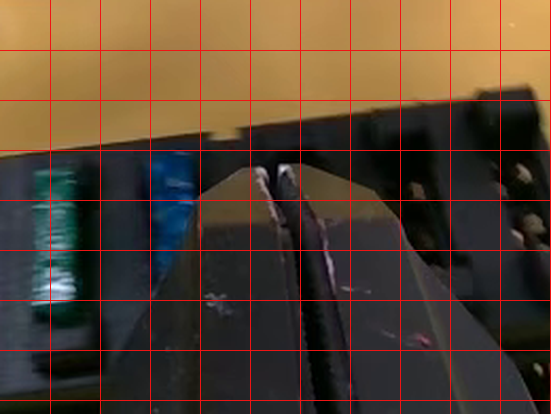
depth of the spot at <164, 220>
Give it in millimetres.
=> 114 mm
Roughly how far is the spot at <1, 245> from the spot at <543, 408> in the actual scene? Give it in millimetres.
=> 77 mm
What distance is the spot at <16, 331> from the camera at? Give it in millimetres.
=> 107 mm
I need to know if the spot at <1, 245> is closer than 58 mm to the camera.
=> no
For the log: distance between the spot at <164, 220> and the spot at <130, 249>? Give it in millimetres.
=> 6 mm
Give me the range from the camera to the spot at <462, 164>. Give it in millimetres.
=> 120 mm
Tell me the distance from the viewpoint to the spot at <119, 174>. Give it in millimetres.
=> 119 mm
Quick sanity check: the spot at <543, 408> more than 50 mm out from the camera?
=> yes
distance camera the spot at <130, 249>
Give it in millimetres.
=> 113 mm
